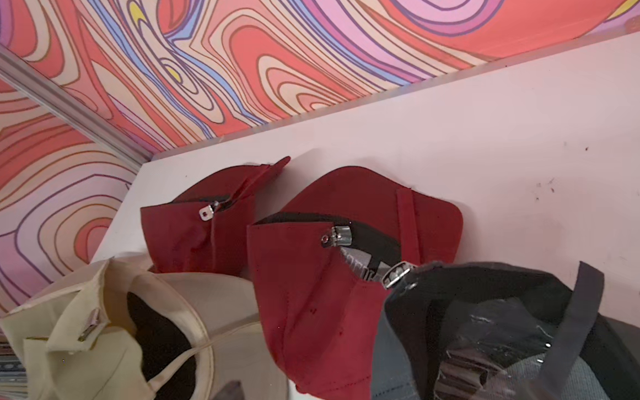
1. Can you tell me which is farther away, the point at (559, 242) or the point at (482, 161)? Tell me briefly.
The point at (482, 161) sits farther back.
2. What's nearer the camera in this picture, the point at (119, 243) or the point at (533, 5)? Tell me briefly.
the point at (533, 5)
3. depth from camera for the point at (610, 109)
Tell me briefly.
Maybe 0.347 meters.
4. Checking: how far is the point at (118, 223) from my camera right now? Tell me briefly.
It's 0.810 meters away.
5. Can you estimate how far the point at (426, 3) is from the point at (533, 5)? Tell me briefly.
roughly 0.135 meters
